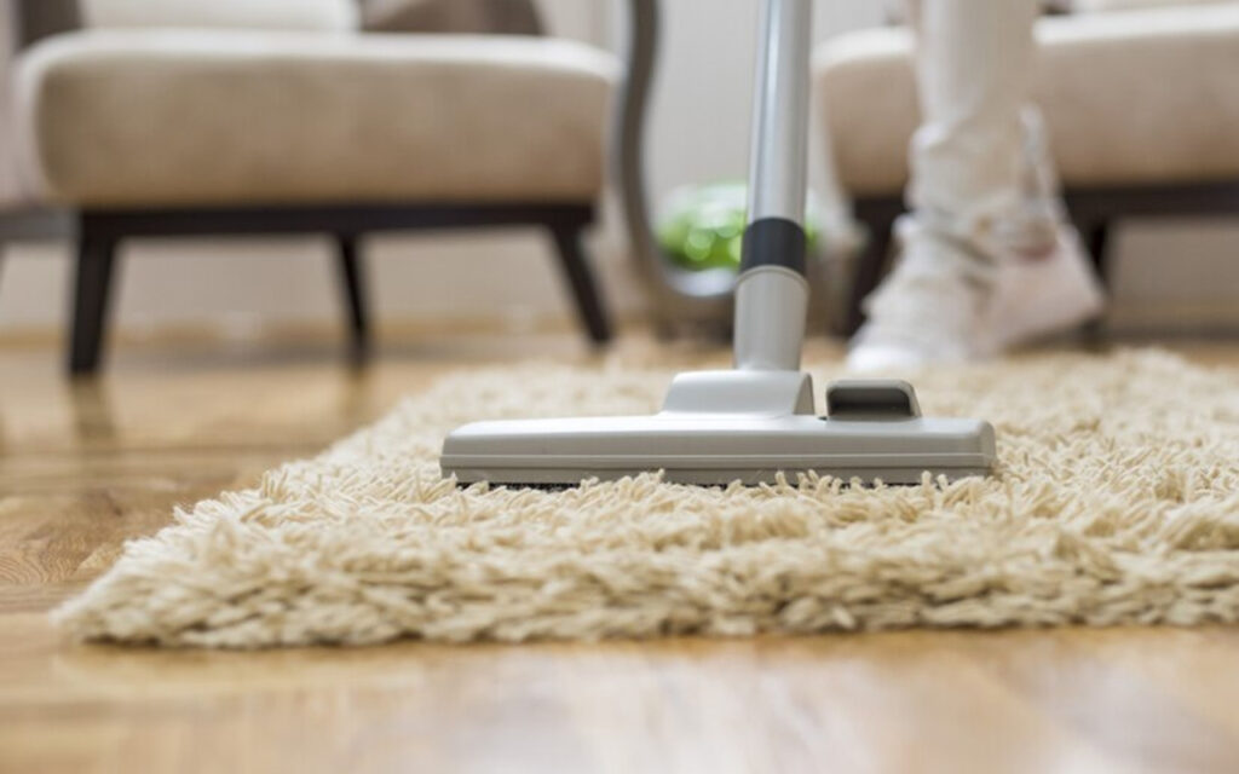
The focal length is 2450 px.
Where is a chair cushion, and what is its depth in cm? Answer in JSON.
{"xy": [311, 120], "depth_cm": 248.2}
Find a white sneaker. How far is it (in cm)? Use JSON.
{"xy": [981, 278], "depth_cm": 202.8}
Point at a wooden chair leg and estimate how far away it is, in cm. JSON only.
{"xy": [91, 302], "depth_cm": 247.7}
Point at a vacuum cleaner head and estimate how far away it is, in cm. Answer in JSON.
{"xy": [731, 437], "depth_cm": 134.2}
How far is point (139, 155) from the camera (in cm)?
244.0
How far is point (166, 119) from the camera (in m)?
2.441
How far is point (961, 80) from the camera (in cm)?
194.5
